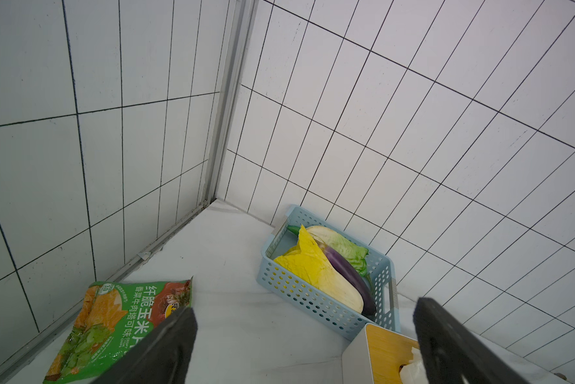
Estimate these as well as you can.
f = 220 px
Relative to my gripper, is the green snack bag at [118, 318] on the left or the right? Answer in a sentence.
Compared with the jaws, the green snack bag at [118, 318] is off to the left.
Compute the distance along the gripper's forward axis from the finger tips to the green snack bag at [118, 318]. Give it in m. No need to be exact. Answer in a sentence.
Measured along the approach axis, the fingertips are short of the green snack bag at [118, 318] by 0.13m.
vertical distance from gripper axis to the green snack bag at [118, 318] (end-effector frame)? Give it in m. No need to be exact. Answer in a sentence.
The gripper's vertical error to the green snack bag at [118, 318], expressed in its own frame, is 0.20m down.
